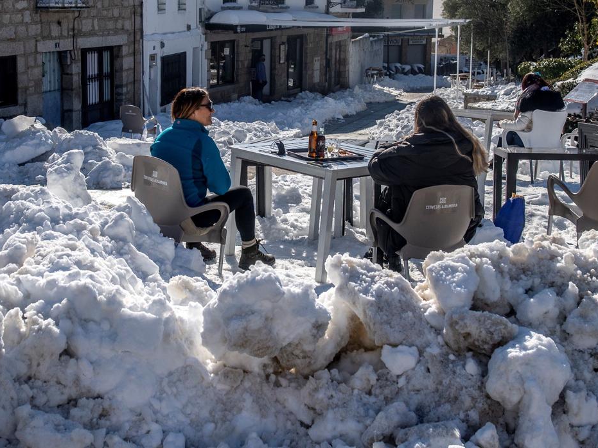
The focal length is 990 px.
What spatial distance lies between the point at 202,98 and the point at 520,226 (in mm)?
2379

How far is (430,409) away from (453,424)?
0.18m

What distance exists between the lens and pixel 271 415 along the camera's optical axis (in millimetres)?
3876

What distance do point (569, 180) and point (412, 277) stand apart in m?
4.51

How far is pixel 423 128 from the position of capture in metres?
6.14

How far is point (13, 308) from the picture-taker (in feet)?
12.7

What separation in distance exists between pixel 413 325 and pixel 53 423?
1.45 meters

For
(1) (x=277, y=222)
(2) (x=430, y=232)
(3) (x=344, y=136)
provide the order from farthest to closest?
(3) (x=344, y=136) → (1) (x=277, y=222) → (2) (x=430, y=232)

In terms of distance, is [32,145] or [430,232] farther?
[32,145]

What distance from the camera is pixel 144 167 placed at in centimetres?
654

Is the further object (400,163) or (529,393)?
(400,163)

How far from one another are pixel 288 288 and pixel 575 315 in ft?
3.98

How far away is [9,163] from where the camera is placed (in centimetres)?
1238

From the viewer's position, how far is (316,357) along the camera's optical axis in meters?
3.93

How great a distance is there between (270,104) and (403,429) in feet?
83.9

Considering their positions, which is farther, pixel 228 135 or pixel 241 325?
pixel 228 135

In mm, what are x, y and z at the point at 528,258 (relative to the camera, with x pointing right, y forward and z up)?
(1015, 4369, -154)

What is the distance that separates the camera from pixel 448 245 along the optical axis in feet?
20.1

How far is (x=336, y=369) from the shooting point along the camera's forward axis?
12.9ft

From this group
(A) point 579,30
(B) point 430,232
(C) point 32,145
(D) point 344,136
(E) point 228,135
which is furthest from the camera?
(A) point 579,30

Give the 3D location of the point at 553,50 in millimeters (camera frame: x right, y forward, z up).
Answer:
(9633, 37485, 6581)

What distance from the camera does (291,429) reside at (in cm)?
384

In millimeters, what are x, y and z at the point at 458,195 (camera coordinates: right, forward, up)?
(970, 6010, 173)
